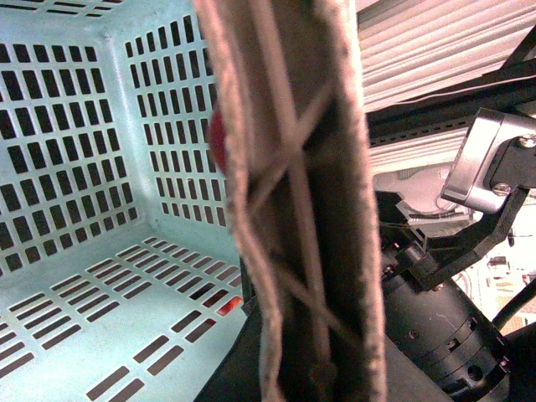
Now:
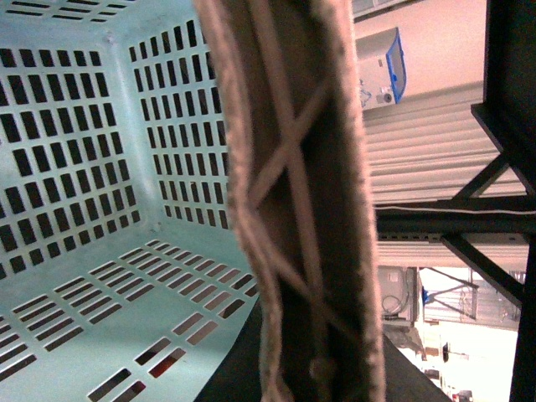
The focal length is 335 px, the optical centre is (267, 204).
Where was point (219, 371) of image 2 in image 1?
on the gripper
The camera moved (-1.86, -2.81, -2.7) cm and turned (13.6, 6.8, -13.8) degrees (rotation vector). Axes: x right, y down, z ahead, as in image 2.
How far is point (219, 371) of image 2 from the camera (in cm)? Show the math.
In image 1: it moves with the camera, so can't triangulate
Estimated depth ≈ 6.7 cm
